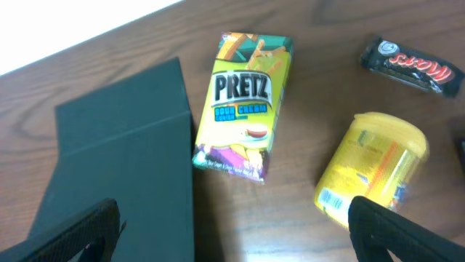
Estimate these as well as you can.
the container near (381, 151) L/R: right
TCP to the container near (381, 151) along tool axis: 3 in
